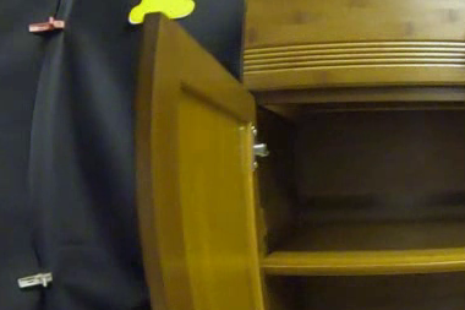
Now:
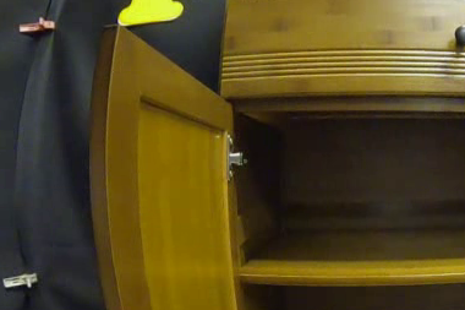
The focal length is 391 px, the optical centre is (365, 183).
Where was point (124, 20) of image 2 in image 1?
[134, 18]
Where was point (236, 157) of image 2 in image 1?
[260, 148]
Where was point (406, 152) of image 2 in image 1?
[422, 144]
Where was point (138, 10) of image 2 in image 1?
[149, 8]
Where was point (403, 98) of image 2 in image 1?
[423, 89]
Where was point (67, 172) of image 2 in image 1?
[82, 169]
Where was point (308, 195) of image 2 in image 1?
[326, 188]
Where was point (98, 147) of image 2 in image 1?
[142, 131]
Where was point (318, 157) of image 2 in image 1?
[335, 150]
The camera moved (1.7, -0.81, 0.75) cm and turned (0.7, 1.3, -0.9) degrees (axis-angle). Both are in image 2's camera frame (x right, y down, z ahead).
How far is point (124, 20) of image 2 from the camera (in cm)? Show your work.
Same point in image 1: (134, 18)
Lens distortion: too large to triangulate
Depth by eye ≈ 81.4 cm
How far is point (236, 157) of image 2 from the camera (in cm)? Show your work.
Same point in image 1: (260, 148)
Lens distortion: too large to triangulate
Depth by eye ≈ 43.6 cm
